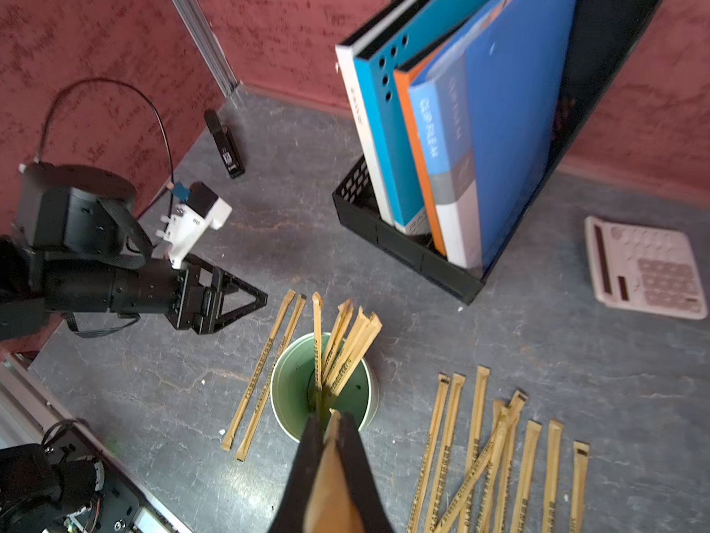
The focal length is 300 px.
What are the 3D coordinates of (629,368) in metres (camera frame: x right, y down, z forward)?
(0.357, 0.124, 0.426)

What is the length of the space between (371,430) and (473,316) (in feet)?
0.707

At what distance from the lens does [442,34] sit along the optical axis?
295 mm

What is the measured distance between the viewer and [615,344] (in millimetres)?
438

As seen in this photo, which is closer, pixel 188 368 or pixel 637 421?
pixel 637 421

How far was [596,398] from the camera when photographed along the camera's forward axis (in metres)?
0.417

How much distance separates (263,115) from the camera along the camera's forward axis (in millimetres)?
687

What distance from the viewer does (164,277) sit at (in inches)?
12.01

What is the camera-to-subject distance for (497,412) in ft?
1.376

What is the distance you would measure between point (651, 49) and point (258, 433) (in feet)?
2.252

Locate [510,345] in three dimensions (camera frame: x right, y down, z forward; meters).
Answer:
(0.219, 0.104, 0.451)

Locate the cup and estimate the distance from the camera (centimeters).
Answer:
[293, 385], 36.2 centimeters

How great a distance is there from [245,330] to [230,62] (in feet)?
2.029

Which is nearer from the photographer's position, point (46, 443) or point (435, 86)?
point (435, 86)

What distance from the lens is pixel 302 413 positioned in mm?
362

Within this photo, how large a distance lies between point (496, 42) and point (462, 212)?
14.5 centimetres

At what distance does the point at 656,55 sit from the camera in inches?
15.14
